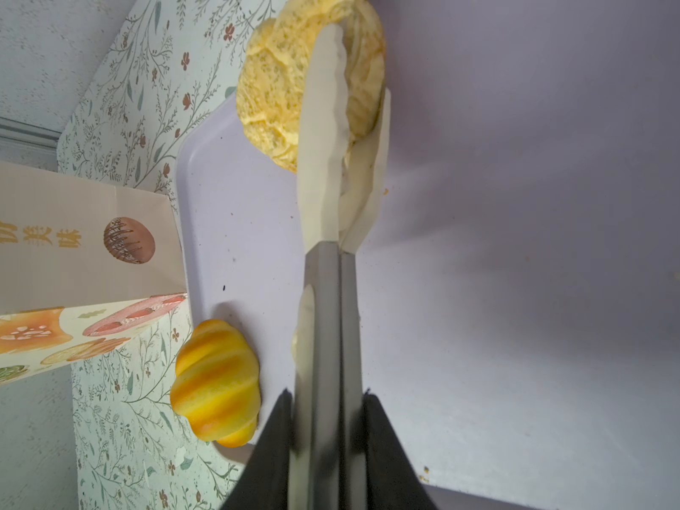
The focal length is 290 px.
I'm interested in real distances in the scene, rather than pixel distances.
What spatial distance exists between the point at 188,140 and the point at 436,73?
22.5cm

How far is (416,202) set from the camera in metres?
0.154

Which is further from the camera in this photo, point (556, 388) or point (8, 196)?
point (8, 196)

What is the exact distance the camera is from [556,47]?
0.394 feet

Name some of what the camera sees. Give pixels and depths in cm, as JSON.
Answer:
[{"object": "pale crackled bun", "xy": [277, 88], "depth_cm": 12.7}, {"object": "flat lilac tray", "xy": [543, 221], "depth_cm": 12.4}, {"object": "ridged golden-yellow bun", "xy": [216, 381], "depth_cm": 19.9}]

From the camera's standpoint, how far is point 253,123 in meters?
0.136

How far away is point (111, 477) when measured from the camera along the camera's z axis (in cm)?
41.5

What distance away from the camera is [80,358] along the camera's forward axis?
0.339m

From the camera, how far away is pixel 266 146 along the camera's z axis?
0.136 m

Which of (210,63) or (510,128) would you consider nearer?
(510,128)

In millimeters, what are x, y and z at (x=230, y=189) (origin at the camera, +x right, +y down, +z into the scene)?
(-95, -53, 242)

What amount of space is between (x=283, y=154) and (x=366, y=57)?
51 millimetres

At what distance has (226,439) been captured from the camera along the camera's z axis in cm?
21.2

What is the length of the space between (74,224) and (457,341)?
29.9cm

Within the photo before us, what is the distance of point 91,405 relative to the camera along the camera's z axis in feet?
1.523

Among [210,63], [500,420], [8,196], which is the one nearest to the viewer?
[500,420]

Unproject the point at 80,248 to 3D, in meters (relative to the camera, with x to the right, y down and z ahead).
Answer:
(-0.215, -0.005, 0.227)

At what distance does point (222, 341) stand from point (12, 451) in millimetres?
633
